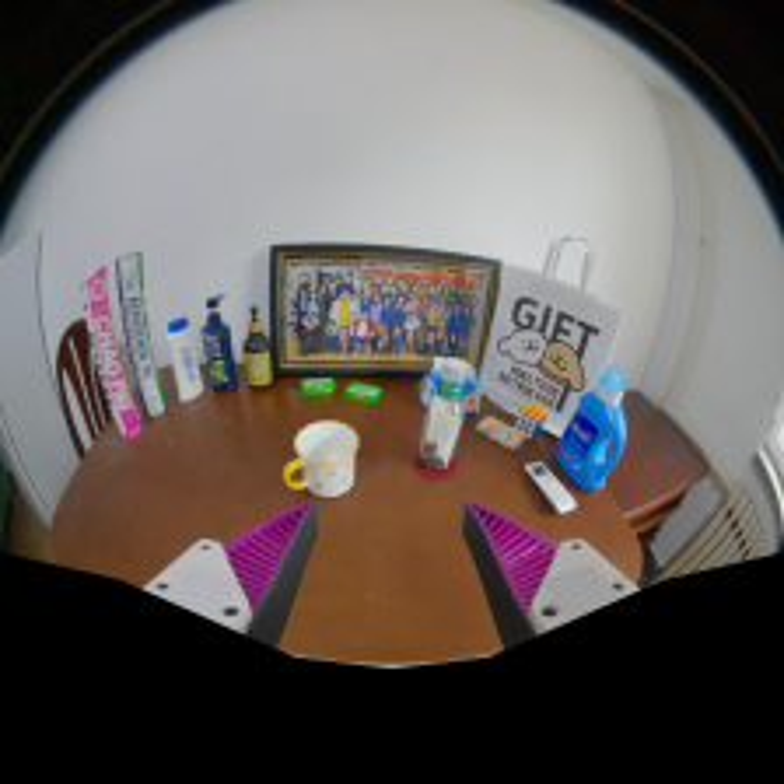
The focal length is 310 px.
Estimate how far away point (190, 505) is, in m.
0.394
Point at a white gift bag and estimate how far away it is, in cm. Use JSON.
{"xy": [551, 341], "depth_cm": 60.5}
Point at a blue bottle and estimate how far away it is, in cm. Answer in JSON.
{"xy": [593, 446], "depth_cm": 48.4}
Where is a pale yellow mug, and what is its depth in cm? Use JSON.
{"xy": [327, 449], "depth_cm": 48.4}
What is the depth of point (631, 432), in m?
0.802
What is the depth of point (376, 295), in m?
0.747
